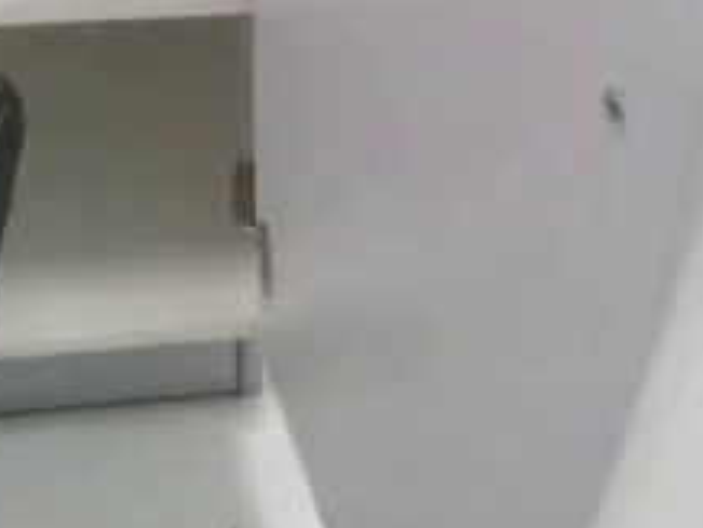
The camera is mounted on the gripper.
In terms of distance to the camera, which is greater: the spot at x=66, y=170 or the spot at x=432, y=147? the spot at x=66, y=170
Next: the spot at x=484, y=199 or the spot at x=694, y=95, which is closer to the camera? the spot at x=694, y=95
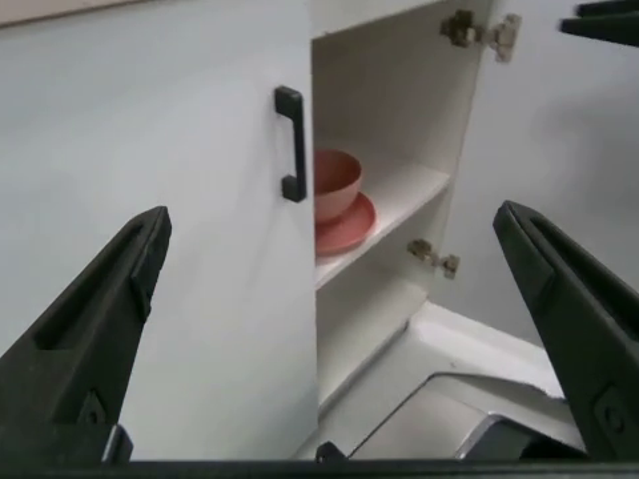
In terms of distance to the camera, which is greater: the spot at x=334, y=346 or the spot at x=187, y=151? the spot at x=334, y=346
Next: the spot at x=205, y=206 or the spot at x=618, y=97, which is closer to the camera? the spot at x=205, y=206
